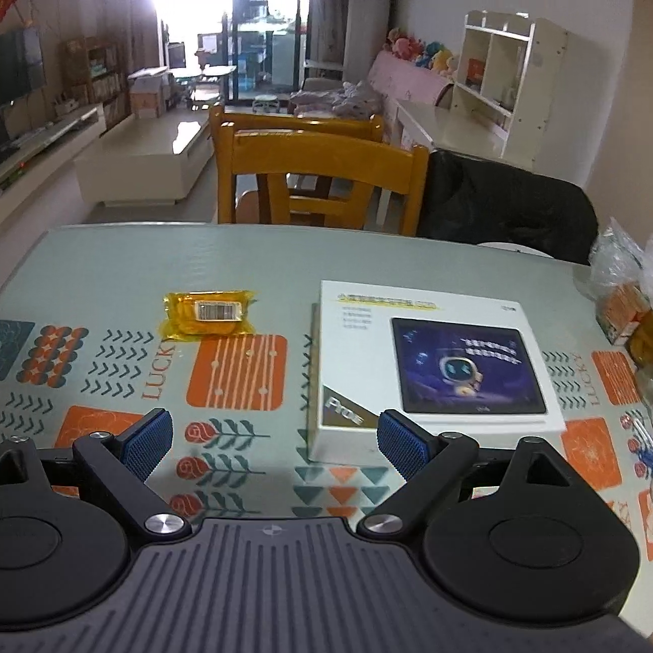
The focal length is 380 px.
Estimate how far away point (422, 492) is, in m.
0.07
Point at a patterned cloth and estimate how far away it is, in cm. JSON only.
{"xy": [239, 373], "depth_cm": 40.3}
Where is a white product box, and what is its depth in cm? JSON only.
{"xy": [427, 363], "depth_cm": 32.6}
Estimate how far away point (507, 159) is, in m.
1.06
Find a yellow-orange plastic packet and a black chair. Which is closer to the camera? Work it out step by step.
Yellow-orange plastic packet: pixel (209, 315), depth: about 41.2 cm
Black chair: pixel (507, 207), depth: about 62.8 cm
Depths: 41.2 < 62.8
Closer: yellow-orange plastic packet
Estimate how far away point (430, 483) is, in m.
0.07
